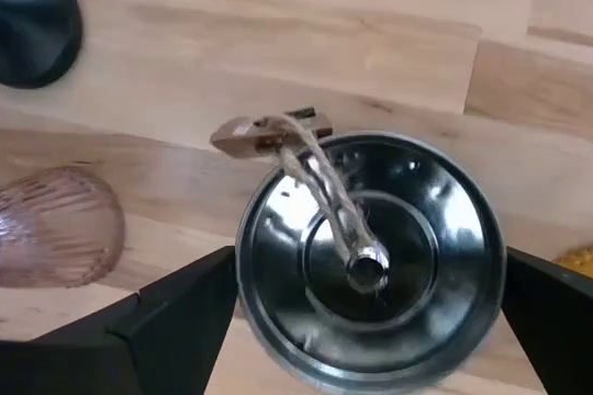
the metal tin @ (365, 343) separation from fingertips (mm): 25
